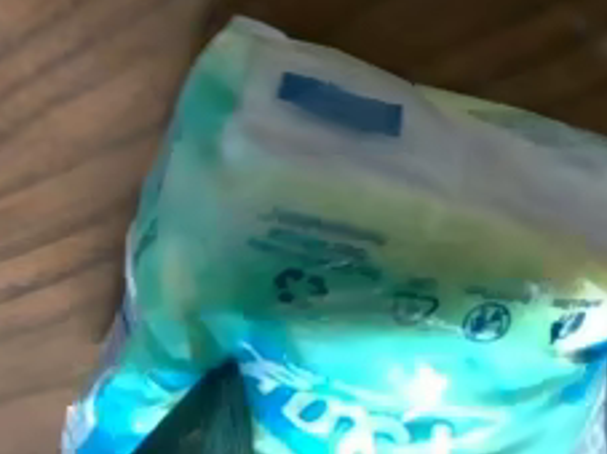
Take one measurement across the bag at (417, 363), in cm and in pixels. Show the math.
Physical size ≈ 5.5 cm
Opposite edges: (126, 269), (597, 422)
Size in the image = √((597 - 126)² + (422 - 269)²) = 495 px
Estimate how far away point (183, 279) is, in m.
0.088
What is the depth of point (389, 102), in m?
0.089
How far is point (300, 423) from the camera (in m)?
0.094
